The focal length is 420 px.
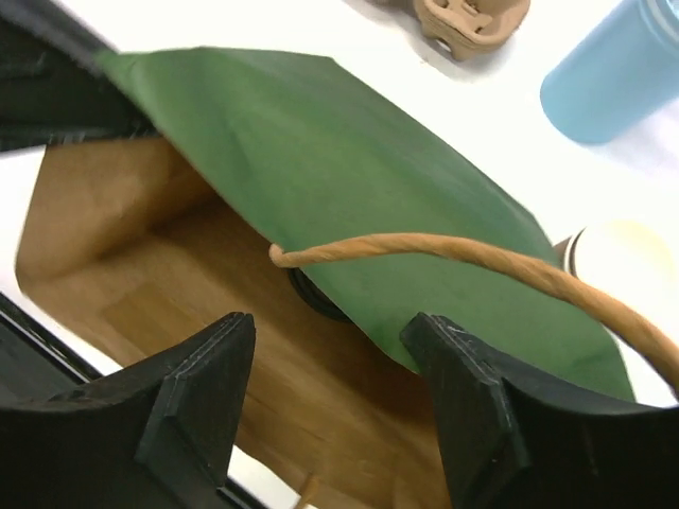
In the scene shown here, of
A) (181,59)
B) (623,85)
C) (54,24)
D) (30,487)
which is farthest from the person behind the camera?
(623,85)

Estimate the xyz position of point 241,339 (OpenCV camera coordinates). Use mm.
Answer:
(-31, 28, 135)

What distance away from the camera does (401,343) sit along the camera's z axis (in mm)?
150

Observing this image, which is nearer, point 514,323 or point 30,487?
point 30,487

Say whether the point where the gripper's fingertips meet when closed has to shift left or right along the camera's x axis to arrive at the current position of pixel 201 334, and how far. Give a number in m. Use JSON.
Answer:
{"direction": "left", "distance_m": 0.035}

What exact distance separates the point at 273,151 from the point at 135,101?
0.05 m

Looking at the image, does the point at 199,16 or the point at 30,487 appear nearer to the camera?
the point at 30,487

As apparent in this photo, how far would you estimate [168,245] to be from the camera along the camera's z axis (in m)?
0.23

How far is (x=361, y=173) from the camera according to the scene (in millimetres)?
162

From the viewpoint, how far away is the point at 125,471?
0.207 ft

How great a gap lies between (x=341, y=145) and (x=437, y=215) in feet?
0.16

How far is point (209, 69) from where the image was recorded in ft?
0.48

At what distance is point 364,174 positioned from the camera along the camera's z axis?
16.2cm

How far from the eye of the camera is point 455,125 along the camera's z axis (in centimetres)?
44.1

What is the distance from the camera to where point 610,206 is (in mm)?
442

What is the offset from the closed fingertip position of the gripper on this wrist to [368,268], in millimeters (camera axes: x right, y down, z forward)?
(14, -13, 4)

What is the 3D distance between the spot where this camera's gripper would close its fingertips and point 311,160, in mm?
54

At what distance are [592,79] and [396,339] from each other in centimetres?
38.3

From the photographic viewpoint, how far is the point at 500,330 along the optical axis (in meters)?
0.17

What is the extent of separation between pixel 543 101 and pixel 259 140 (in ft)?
1.38

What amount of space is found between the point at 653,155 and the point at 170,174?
1.701ft

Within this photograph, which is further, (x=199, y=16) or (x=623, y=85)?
(x=199, y=16)

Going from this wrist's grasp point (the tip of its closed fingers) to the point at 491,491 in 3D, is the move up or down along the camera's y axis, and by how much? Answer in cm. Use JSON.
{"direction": "down", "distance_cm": 2.9}

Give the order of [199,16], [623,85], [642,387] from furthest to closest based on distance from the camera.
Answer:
1. [199,16]
2. [642,387]
3. [623,85]

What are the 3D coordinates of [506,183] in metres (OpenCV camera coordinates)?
(0.176, -0.072, 0.433)

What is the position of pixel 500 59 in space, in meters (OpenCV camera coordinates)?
(0.184, -0.218, 0.466)

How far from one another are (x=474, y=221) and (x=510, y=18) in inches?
13.23
